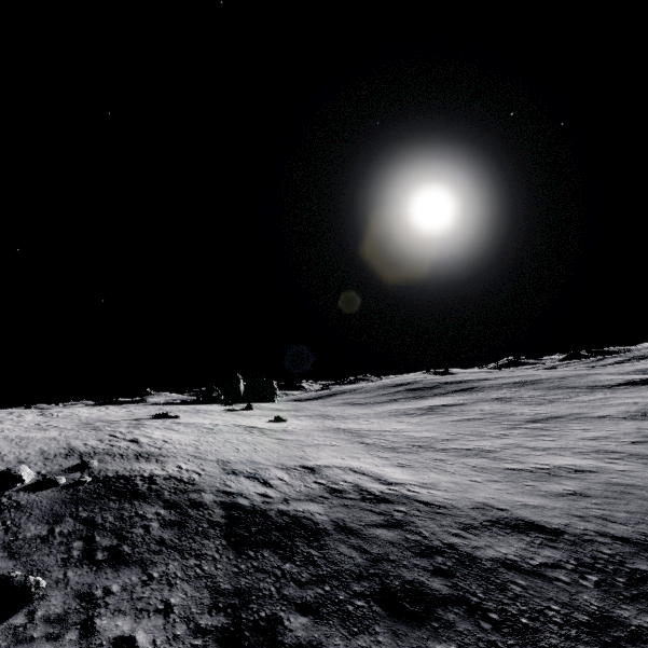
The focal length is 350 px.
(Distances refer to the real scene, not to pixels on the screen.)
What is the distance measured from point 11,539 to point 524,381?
80.8m

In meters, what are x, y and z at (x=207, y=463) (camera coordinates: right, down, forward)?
(-6.54, 7.97, 19.40)

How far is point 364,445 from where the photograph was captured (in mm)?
26202

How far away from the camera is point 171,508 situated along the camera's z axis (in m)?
14.1

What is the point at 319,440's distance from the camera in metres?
27.7

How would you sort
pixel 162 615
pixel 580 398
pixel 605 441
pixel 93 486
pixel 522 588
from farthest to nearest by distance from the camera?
pixel 580 398
pixel 605 441
pixel 93 486
pixel 522 588
pixel 162 615

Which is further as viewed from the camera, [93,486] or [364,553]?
[93,486]

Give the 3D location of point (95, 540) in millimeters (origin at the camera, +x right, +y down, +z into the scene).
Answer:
(-7777, 7466, 11744)

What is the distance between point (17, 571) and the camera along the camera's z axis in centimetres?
944

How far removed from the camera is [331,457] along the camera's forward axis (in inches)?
862

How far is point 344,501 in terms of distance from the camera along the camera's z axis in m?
15.2

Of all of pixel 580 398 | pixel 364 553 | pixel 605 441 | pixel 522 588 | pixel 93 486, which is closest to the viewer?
pixel 522 588

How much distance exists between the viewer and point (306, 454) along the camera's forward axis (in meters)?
22.4

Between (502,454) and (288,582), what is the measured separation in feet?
57.4

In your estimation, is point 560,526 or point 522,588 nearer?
point 522,588

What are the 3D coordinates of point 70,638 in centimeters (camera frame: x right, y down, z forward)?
(-587, 735, 796)

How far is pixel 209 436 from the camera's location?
85.6 feet

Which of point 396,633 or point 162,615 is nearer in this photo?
point 396,633

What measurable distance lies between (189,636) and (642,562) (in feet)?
42.1

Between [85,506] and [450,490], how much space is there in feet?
52.2

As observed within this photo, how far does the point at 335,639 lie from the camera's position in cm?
802

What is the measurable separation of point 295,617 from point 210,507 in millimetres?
6960

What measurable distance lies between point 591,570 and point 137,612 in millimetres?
12640
